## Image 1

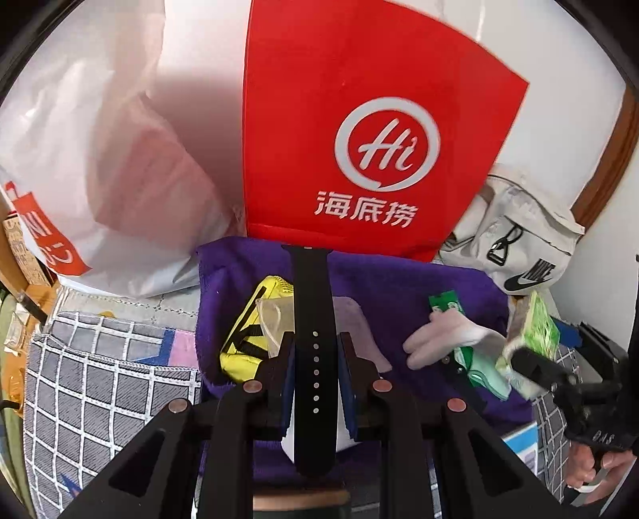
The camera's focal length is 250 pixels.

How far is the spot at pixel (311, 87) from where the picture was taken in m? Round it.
Around 0.13 m.
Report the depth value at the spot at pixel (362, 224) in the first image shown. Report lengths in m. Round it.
Around 0.23 m.
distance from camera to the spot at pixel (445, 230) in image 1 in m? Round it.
Around 0.24 m.
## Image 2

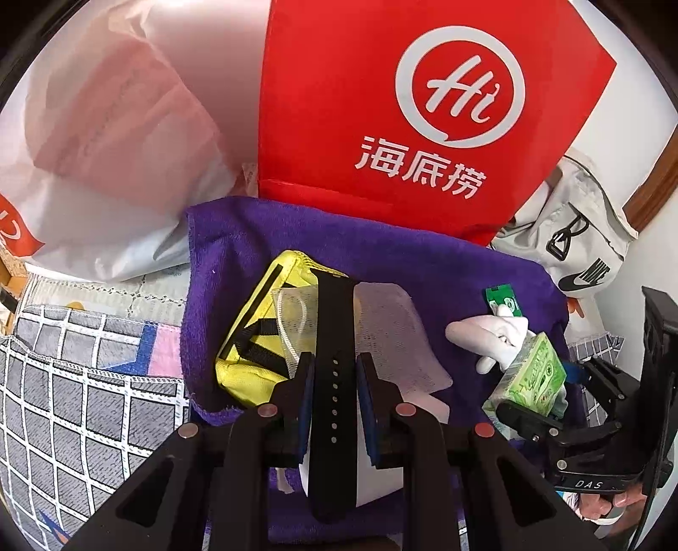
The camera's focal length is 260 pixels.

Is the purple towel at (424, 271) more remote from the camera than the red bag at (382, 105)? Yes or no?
Yes.
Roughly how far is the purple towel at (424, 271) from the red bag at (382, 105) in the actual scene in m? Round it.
Around 0.14 m.
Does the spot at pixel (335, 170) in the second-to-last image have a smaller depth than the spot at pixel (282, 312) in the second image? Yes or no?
No.
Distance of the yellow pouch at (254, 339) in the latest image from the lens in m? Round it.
Around 0.14 m.
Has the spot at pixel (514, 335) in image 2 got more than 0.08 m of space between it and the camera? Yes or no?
Yes.
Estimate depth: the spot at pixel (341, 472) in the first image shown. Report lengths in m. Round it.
Around 0.14 m.
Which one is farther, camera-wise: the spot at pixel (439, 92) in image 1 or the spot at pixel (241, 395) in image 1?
The spot at pixel (439, 92) in image 1.
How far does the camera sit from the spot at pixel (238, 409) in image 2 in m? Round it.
Around 0.12 m.
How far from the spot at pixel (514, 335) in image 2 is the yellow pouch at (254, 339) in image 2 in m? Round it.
Around 0.18 m.
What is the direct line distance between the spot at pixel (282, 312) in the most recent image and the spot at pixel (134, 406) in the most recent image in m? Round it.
Around 0.12 m.
